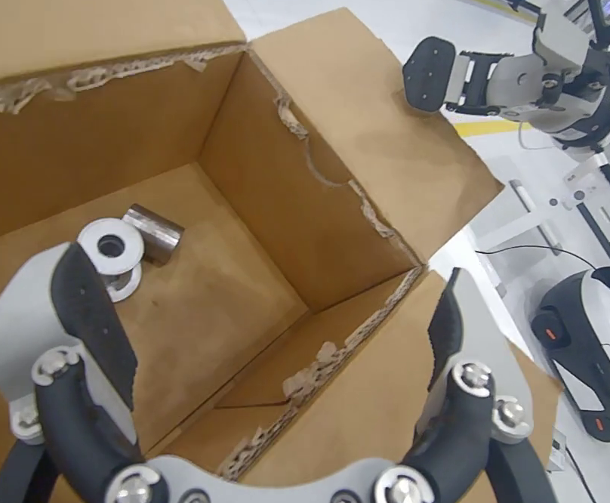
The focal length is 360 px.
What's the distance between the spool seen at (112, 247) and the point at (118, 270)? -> Somewhere around 2.6 cm.
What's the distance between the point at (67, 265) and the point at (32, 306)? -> Somewhere around 1.5 cm.
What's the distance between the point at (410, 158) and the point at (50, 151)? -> Somewhere around 27.1 cm.
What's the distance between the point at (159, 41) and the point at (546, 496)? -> Somewhere around 29.2 cm.
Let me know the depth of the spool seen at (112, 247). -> 27.6 cm.
